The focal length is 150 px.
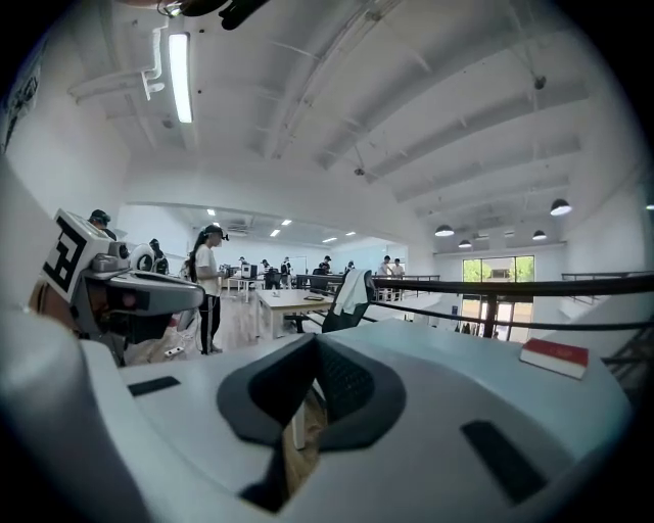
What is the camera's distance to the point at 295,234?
564.8 centimetres

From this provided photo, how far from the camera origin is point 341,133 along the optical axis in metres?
2.511

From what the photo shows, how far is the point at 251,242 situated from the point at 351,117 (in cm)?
488.1

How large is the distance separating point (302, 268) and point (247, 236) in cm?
235.5

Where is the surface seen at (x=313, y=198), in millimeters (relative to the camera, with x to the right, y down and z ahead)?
(-159, -1446, 3483)

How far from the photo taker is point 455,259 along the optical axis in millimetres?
4985

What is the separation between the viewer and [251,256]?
539.5 cm

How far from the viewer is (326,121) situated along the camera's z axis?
2.229 m

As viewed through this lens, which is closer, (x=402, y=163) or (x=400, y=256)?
(x=402, y=163)

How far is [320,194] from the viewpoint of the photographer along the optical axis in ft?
11.708

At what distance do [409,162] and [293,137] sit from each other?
271.1cm

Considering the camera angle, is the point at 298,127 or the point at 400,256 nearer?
the point at 298,127

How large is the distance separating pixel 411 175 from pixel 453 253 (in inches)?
152.17

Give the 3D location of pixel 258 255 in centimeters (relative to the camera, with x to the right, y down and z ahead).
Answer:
(-229.6, -14.8, 548.2)

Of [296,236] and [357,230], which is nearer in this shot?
[357,230]

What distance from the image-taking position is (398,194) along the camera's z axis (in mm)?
4629

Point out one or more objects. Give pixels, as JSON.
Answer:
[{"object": "red book", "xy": [552, 355]}]

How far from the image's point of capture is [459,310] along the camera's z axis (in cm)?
445.3
